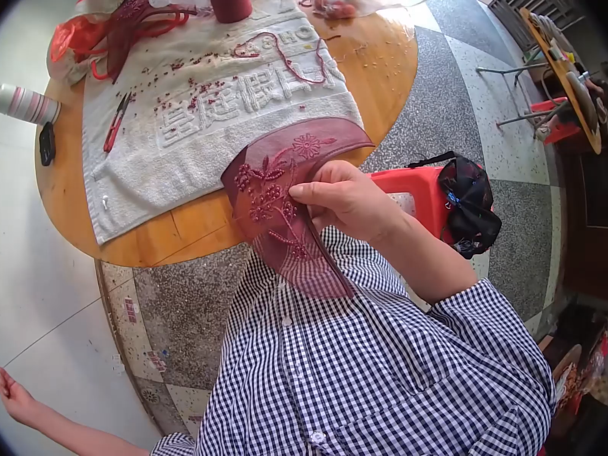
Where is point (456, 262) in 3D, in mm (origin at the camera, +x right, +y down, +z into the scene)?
(191, 42, 246)

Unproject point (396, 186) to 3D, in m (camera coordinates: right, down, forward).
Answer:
(0.306, -0.137, 0.722)

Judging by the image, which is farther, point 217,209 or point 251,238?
point 217,209

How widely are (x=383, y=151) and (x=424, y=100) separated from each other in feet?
1.443

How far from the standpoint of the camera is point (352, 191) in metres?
0.201

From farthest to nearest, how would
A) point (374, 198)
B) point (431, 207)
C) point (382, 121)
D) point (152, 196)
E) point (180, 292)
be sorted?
point (180, 292) > point (431, 207) > point (382, 121) > point (152, 196) > point (374, 198)

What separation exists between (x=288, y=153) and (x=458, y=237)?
520mm

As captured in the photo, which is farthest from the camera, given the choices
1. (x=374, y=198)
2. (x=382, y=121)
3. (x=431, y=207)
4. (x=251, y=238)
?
(x=431, y=207)

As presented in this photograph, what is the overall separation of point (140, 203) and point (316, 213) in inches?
9.24

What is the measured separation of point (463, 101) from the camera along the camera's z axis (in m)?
1.021

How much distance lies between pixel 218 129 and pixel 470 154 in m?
1.326

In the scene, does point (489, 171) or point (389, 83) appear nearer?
point (389, 83)

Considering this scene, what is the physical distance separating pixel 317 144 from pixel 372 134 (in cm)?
10.6

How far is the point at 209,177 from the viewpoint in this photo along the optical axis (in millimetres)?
265

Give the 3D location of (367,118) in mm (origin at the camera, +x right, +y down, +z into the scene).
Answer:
(87, -148, 285)

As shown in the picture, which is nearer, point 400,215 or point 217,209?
point 400,215

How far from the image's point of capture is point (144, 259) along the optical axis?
27.3cm

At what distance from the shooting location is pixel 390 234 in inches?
8.71

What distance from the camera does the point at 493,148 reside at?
1.031 metres

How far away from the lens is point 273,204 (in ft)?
0.729

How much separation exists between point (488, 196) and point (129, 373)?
1.912 meters

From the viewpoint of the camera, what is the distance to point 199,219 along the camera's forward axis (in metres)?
0.275

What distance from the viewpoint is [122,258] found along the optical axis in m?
0.271
